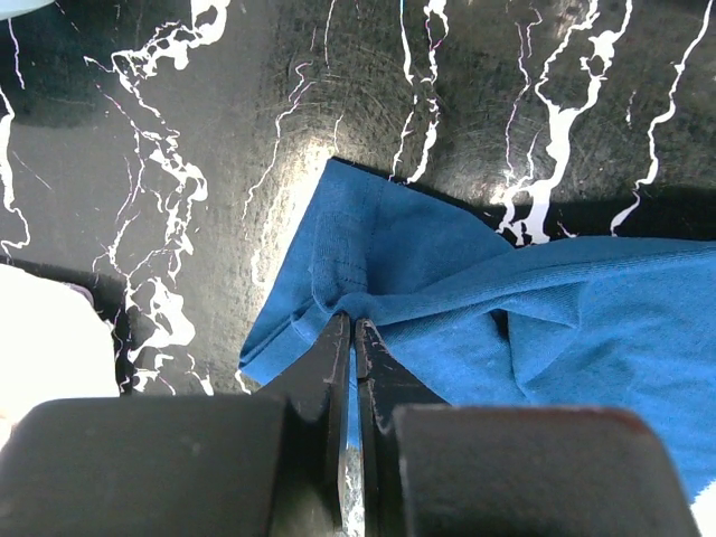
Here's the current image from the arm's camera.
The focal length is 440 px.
Relative to the point at (665,519), how far back does the point at (369,267) sit? The point at (369,267) is farther by 0.167 m.
Relative to the point at (256,87), how far back does the point at (197,282) sit? The point at (197,282) is farther by 0.038 m.
Camera distance of the point at (668,503)? It's roughly 0.030 m from the lens.
Estimate how far from the lens the point at (75,38) is. 0.187 m or so.
camera to the point at (535,33) distance pls 0.163 m.
Any idea how far the point at (256,87) is from the point at (369,267)? My estimate is 0.091 m.
